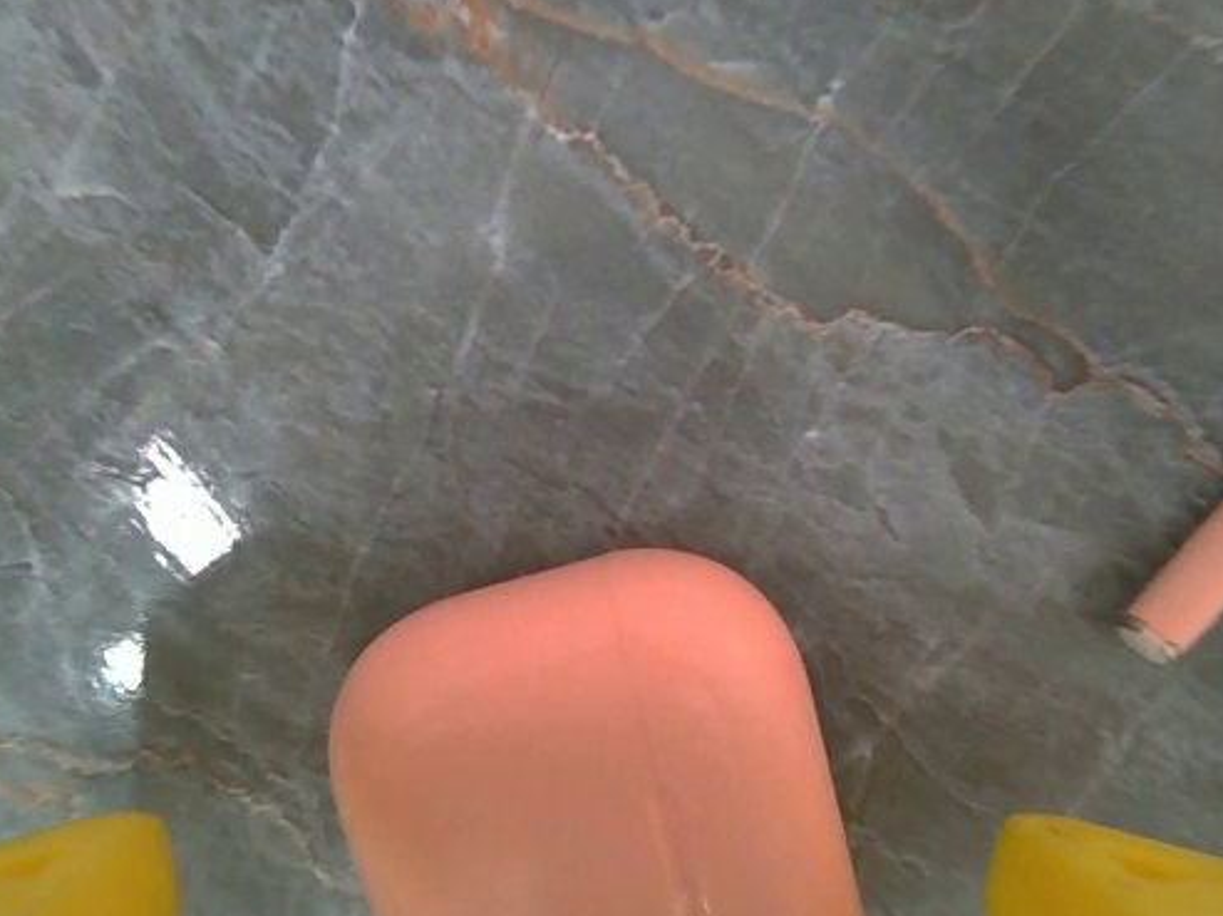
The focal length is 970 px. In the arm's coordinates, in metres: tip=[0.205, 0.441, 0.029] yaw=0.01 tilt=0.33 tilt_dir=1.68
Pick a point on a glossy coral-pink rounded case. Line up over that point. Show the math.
Glossy coral-pink rounded case: pixel (606, 775)
Spot straight below the gripper: (582, 858)
Gap right in the picture ≈ 0.002 m
Gap up in the picture ≈ 0.013 m
Picture right, in the arm's axes = (cos(yaw), sin(yaw)) = (cos(0.01), sin(0.01)) = (1.000, 0.010)
Picture up, in the arm's axes = (-sin(yaw), cos(yaw)) = (-0.010, 1.000)
Move = gap right * picture right + gap up * picture up = 0.002 * (1.000, 0.010) + 0.013 * (-0.010, 1.000) = (0.002, 0.013) m
Target = tip + move = (0.205, 0.441) + (0.002, 0.013) = (0.207, 0.454) m
Length of the move = sqrt(0.002^2 + 0.013^2) = 0.013 m
Lined up before moving (within 0.02 m)? 0.013 < 0.02, so yes
